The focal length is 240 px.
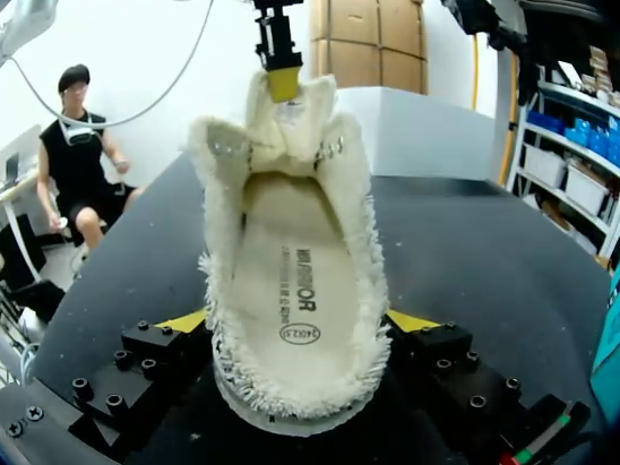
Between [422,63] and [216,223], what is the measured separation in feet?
5.989

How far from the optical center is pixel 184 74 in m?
1.089

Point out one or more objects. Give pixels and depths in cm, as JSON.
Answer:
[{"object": "insole", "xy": [296, 290], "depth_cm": 11.8}, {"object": "tongue", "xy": [281, 114], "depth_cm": 16.9}]

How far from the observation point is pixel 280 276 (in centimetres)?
12.4

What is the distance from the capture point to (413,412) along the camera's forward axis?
8.0 centimetres

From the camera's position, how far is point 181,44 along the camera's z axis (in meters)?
0.977

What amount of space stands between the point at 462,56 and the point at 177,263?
1.733 meters

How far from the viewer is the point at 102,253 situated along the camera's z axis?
0.165 metres

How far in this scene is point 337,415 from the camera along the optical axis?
0.220ft

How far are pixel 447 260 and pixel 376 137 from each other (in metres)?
0.231

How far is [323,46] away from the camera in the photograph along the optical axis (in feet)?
3.587

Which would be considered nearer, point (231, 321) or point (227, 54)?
point (231, 321)

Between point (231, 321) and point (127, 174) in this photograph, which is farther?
point (127, 174)

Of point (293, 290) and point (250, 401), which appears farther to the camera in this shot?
point (293, 290)

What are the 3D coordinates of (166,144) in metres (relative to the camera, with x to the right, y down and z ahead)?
(-0.927, -0.576, 1.288)

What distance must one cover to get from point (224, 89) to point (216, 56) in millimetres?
240

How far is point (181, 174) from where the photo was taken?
364 millimetres

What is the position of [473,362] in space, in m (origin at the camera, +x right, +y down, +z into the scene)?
(0.056, 0.044, 0.059)
